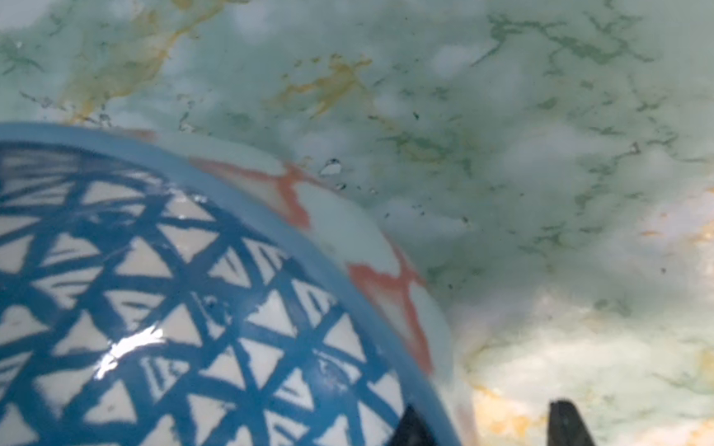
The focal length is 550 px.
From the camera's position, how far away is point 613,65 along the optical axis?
0.317 feet

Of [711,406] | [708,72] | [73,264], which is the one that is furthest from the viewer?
[73,264]

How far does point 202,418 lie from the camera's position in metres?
0.151

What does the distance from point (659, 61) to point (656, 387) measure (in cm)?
6.8

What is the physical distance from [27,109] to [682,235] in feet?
0.509

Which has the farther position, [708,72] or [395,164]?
[395,164]

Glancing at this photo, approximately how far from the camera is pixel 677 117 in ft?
0.314

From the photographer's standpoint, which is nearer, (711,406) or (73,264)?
(711,406)

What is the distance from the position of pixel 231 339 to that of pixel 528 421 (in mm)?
71

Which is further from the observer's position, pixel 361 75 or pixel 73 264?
pixel 73 264

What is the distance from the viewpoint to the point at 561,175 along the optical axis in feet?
0.357

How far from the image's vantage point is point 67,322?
0.473 ft

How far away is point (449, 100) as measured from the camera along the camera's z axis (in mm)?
112

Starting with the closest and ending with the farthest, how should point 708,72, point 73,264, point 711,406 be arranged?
point 708,72 < point 711,406 < point 73,264

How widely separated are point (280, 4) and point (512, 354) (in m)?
0.089

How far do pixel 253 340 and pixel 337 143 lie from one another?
0.157ft

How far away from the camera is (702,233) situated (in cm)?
10.2

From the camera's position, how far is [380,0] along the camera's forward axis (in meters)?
0.110

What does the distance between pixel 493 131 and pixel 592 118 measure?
0.067ft

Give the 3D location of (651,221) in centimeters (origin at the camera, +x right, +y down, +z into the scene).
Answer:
(6.0, 0.0, 10.5)

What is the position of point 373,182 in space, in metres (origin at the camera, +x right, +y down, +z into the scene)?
(0.005, -0.009, 0.125)

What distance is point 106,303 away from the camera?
0.144 metres

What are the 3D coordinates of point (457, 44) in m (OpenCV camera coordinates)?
(0.021, -0.034, 0.107)
